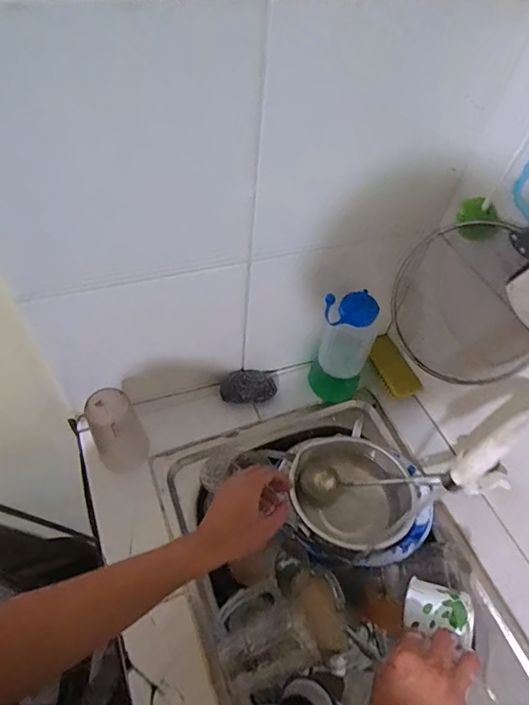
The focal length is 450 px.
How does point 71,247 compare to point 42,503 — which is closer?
point 71,247

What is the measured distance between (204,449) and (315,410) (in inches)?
8.50

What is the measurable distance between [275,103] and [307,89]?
0.123ft

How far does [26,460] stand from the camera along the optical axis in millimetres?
852

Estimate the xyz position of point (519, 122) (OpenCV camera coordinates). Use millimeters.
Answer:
(320, -289, 564)

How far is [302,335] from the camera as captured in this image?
0.81 metres

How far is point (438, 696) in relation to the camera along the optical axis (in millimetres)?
417

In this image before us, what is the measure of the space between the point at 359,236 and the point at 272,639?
0.56m

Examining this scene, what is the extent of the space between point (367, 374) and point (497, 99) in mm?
491

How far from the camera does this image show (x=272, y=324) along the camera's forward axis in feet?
2.50

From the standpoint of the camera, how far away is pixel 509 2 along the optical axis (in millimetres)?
460

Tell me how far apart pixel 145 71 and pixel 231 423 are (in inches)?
21.38

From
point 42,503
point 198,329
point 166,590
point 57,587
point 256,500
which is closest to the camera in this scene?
point 57,587

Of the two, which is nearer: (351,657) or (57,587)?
(57,587)

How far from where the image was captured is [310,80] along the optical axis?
458 millimetres

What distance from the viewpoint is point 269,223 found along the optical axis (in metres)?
0.59

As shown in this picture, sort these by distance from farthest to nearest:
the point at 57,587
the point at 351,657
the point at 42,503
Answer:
1. the point at 42,503
2. the point at 351,657
3. the point at 57,587

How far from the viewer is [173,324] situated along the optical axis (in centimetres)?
74.5

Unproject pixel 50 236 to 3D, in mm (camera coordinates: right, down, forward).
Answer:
(-264, -143, 552)

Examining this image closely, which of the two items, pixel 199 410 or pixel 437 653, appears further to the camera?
pixel 199 410

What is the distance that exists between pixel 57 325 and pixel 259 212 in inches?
13.36

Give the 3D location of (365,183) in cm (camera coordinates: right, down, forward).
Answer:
(13.6, -22.8, 60.6)

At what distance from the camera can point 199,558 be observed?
19.13 inches
